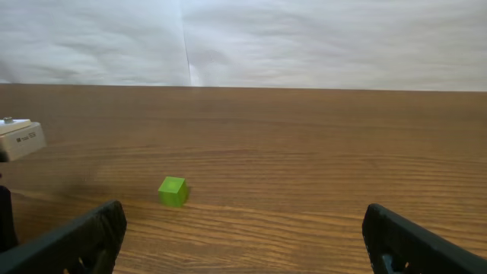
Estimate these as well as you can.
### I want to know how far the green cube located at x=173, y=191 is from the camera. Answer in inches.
12.3 in

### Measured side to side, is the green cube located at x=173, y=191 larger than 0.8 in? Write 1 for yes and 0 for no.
1

